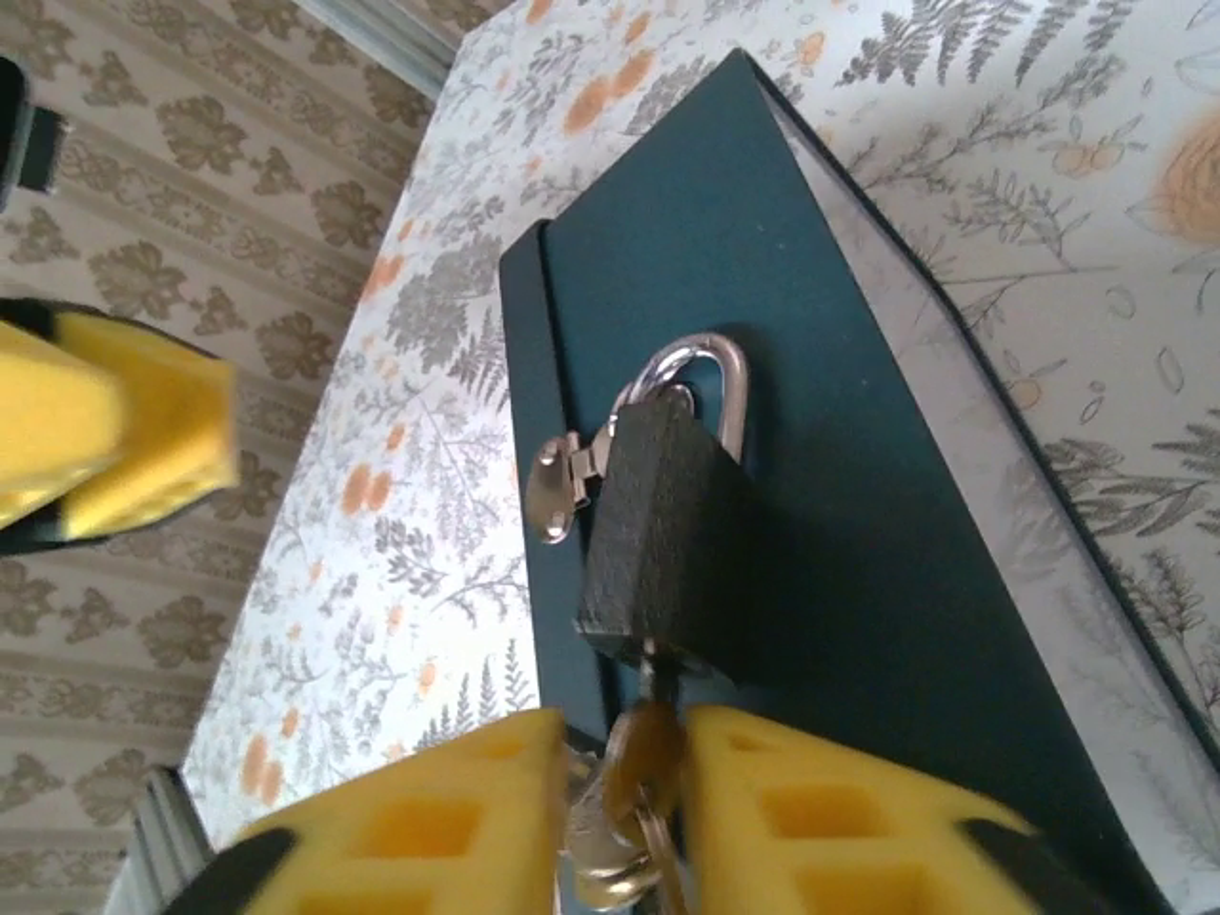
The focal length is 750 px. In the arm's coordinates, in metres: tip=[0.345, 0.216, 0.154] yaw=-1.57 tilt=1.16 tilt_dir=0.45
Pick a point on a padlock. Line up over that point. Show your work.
Padlock: at (668, 561)
Spot straight below the gripper: (625, 740)
Offset right in the picture: about 0.014 m
Offset up in the picture: about 0.018 m
Picture right, in the arm's axes = (cos(yaw), sin(yaw)) = (cos(-1.57), sin(-1.57)) = (0.001, -1.000)
Picture up, in the arm's axes = (-sin(yaw), cos(yaw)) = (1.000, 0.001)
Move = offset right * picture right + offset up * picture up = 0.014 * (0.001, -1.000) + 0.018 * (1.000, 0.001) = (0.018, -0.014) m
Goal = tip + move = (0.345, 0.216) + (0.018, -0.014) = (0.363, 0.202) m
Length of the move = sqrt(0.018^2 + (-0.014)^2) = 0.023 m
Lined up to begin with (within 0.02 m)? 0.023 >= 0.02, so no
